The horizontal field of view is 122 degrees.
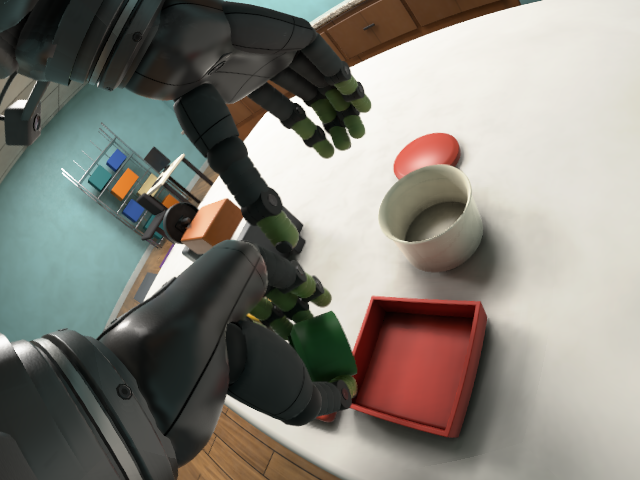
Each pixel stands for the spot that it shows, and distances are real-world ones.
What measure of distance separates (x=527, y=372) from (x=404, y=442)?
117 millimetres

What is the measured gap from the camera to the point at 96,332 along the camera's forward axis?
3.840 m

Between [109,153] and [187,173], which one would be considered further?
[187,173]

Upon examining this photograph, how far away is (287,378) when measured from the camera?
0.098 metres

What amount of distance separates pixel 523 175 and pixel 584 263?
0.131 metres

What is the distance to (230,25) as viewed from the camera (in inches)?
4.08

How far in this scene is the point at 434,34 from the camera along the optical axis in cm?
68.4

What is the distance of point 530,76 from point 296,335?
514mm

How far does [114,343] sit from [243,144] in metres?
0.118

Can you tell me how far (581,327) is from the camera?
0.166m

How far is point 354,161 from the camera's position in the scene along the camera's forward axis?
521 mm

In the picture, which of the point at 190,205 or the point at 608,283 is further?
the point at 190,205

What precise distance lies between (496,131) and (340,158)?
0.297m

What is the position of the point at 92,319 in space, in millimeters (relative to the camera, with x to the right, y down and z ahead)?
(-3748, 1310, 3819)

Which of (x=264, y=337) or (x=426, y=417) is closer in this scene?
(x=264, y=337)

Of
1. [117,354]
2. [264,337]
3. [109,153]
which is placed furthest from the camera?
[109,153]

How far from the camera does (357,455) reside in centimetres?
22.3

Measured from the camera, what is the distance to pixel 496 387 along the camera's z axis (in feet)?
0.621

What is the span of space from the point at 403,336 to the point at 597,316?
0.179 meters

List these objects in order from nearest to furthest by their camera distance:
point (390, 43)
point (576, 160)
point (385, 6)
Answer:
point (576, 160), point (385, 6), point (390, 43)

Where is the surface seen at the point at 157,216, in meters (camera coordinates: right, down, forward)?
(-2.039, -0.295, 3.374)

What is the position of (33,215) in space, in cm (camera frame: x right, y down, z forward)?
(-450.6, -38.5, 316.4)

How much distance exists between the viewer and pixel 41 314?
124.56 inches
